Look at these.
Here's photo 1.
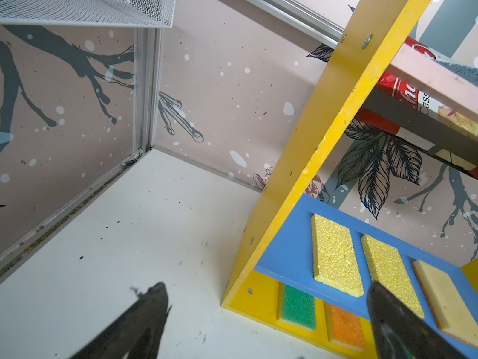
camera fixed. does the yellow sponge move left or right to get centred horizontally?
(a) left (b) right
a
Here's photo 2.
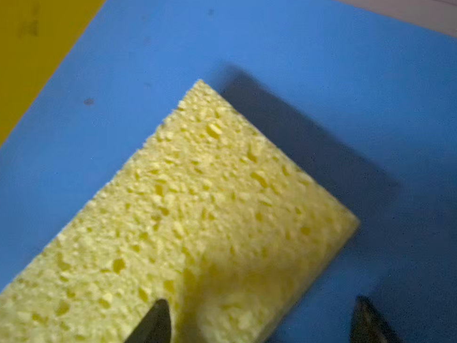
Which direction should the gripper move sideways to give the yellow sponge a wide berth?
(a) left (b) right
b
